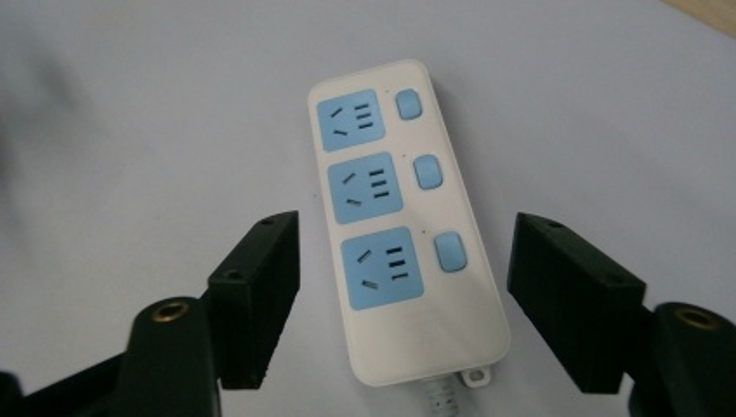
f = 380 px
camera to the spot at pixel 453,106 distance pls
23.2 cm.
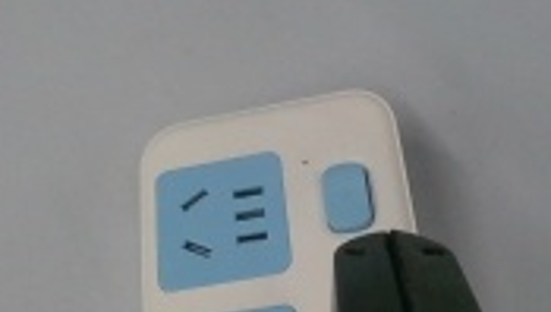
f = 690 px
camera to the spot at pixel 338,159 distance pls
17.6 cm.
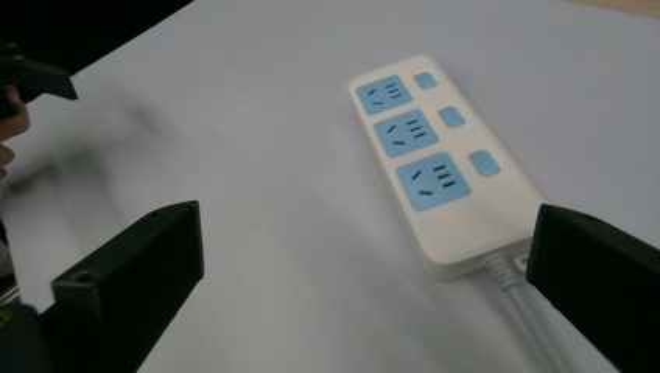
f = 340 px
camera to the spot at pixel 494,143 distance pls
20.3 cm.
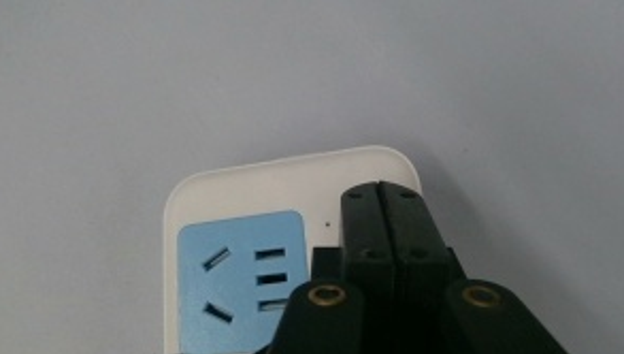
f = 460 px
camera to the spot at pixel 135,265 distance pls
15.7 cm.
